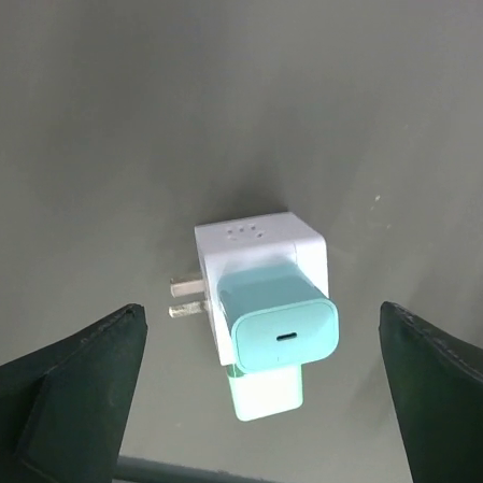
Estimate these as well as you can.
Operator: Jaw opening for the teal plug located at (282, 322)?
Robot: Just about 4.1 cm.
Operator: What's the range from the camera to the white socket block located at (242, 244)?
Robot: Roughly 19.8 cm from the viewpoint.
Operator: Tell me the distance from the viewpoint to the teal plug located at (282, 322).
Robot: 15.9 cm from the camera.
